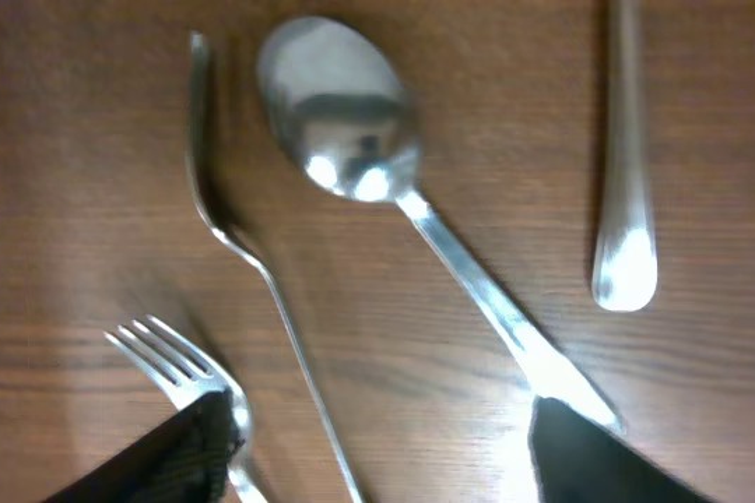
If the goal is to get the fork at x=181, y=369 nearer the photo's vertical midline, should I tap its right or left side?
Answer:
left
Pushing the fork at x=181, y=369 in a straight line until it touches the spoon handle at x=557, y=379: which way does the fork at x=181, y=369 travel in the camera's view, left or right?
Answer:
right
